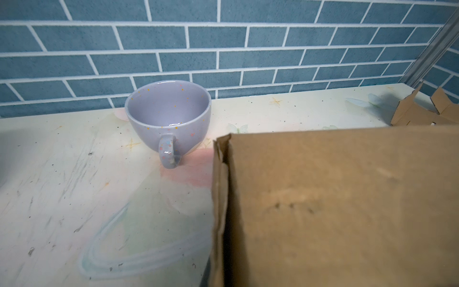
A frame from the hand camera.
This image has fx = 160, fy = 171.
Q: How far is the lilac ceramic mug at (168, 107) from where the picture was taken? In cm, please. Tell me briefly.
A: Approximately 28.7 centimeters.
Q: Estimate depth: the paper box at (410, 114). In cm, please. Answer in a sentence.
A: I'd say 32.7 centimeters.
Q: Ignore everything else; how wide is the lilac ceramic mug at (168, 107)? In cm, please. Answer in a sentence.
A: It's about 12.1 centimeters across.
